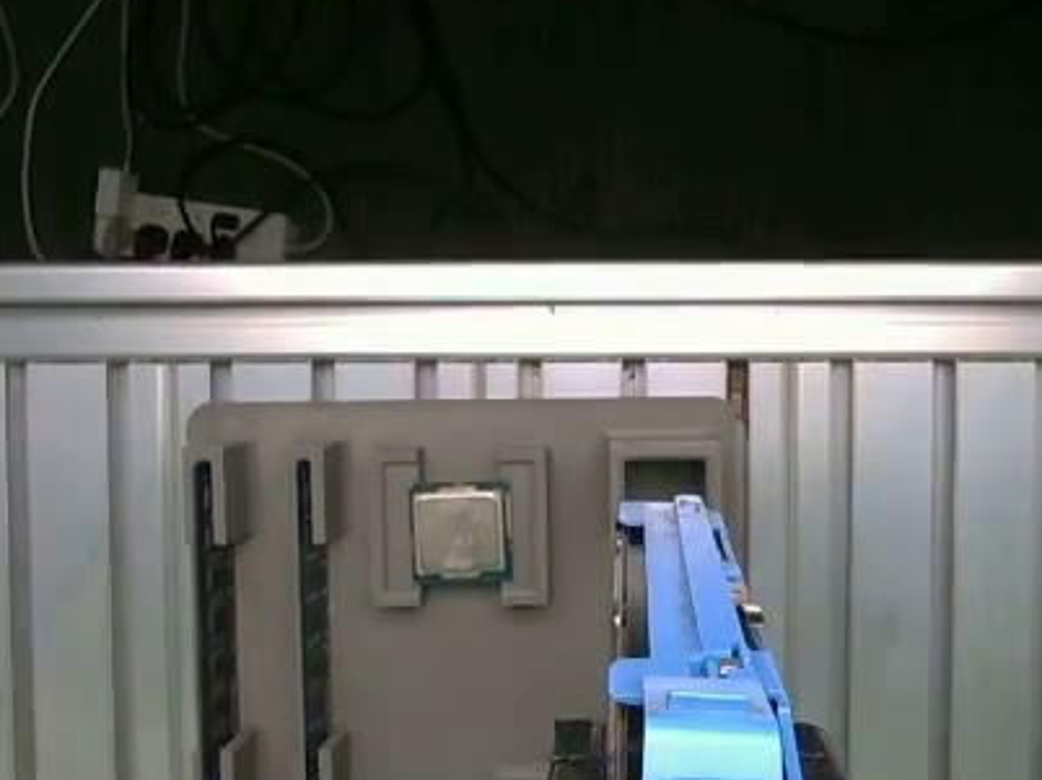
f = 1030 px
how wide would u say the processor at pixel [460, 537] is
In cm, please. 3.5cm
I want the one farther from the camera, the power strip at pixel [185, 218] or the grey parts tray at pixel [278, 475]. the power strip
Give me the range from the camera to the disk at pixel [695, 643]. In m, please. 0.162m
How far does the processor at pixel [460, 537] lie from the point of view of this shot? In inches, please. 14.8in
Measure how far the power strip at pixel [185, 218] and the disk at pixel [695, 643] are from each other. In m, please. 1.191m
